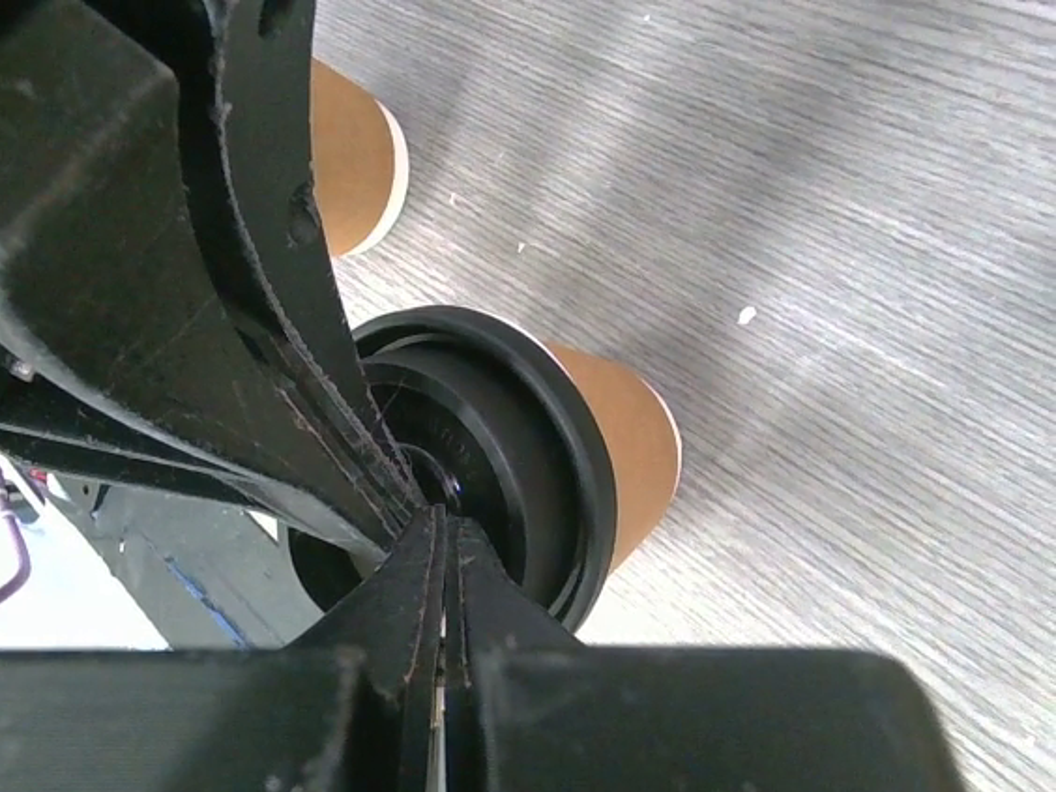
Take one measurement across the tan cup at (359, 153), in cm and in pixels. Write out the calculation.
Physical size ≈ 5.7 cm
Edges: (356, 84), (364, 249)
Size in the image = √((364 − 356)² + (249 − 84)²) = 165 px
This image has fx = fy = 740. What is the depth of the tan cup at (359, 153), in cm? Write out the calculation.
Distance from the camera = focal length × physical size / size in the image = 740 × 5.7 / 165 = 25.6 cm
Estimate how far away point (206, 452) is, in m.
0.097
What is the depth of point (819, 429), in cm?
20.8
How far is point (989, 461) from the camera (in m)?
0.186
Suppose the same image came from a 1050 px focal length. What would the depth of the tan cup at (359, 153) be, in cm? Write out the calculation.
Distance from the camera = focal length × physical size / size in the image = 1050 × 5.7 / 165 = 36.3 cm
